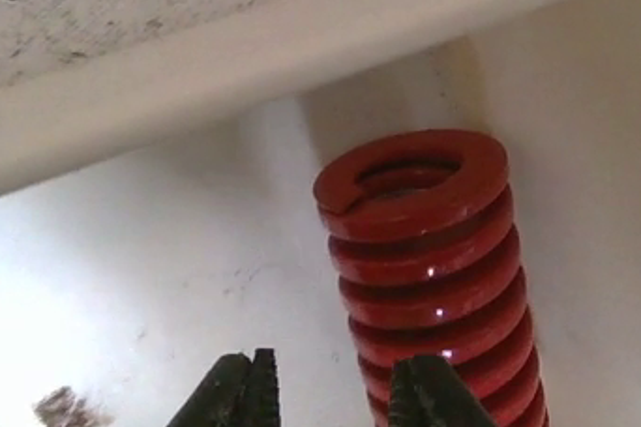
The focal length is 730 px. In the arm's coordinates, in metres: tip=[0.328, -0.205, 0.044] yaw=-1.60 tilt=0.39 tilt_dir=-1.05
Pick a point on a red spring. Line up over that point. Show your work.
Red spring: at (428, 263)
Where the gripper would land: (277, 289)
Gap right in the picture ~ 0.014 m
Gap up in the picture ~ 0.014 m
Picture right, in the arm's axes = (cos(yaw), sin(yaw)) = (cos(-1.60), sin(-1.60)) = (-0.029, -1.000)
Picture up, in the arm's axes = (-sin(yaw), cos(yaw)) = (1.000, -0.029)
Move = gap right * picture right + gap up * picture up = 0.014 * (-0.029, -1.000) + 0.014 * (1.000, -0.029) = (0.014, -0.014) m
New position = tip + move = (0.328, -0.205) + (0.014, -0.014) = (0.342, -0.219) m
Distance to move = sqrt(0.014**2 + (-0.014)**2) = 0.01980 m
Lined up before moving (within 0.02 m)? 0.01980 < 0.02, so yes
